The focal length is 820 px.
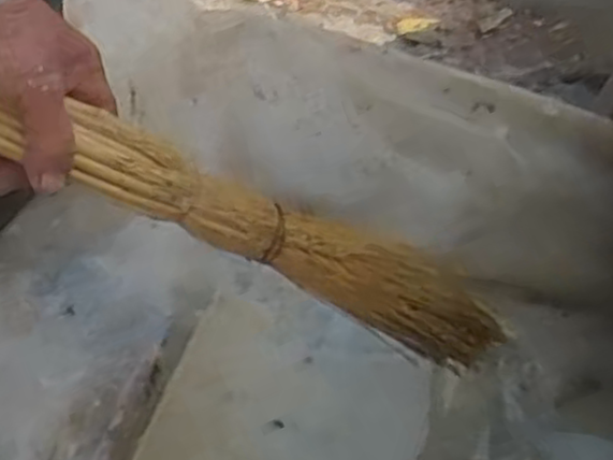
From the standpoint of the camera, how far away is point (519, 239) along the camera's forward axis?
875mm

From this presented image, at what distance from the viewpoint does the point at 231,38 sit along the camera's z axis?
92.1 centimetres

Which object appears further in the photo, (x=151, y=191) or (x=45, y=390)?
(x=45, y=390)

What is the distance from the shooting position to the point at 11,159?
16.12 inches

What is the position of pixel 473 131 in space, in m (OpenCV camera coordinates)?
(0.168, -0.103, 0.891)

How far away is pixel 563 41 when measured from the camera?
4.099ft

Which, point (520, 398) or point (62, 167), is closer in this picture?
point (62, 167)

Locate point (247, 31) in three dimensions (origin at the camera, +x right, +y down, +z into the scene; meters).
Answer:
(-0.069, -0.225, 0.921)

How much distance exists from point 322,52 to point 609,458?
0.498 metres

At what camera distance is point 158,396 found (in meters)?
0.754

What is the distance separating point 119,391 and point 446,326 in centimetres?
34.8

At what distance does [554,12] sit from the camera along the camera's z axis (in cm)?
127.0

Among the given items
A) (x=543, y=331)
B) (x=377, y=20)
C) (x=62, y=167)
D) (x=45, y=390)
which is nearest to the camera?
(x=62, y=167)

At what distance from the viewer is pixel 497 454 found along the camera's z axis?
0.795m

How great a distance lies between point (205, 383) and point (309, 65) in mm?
374

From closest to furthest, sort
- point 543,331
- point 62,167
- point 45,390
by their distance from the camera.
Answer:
point 62,167
point 45,390
point 543,331

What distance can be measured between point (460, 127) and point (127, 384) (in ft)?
1.412

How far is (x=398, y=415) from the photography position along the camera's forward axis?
79.7cm

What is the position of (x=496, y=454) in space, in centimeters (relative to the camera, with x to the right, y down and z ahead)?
(16.5, 20.1, 79.5)

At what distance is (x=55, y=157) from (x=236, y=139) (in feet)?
1.777

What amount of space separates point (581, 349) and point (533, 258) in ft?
0.342

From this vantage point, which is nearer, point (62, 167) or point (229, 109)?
point (62, 167)

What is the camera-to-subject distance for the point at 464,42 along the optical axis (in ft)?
4.052
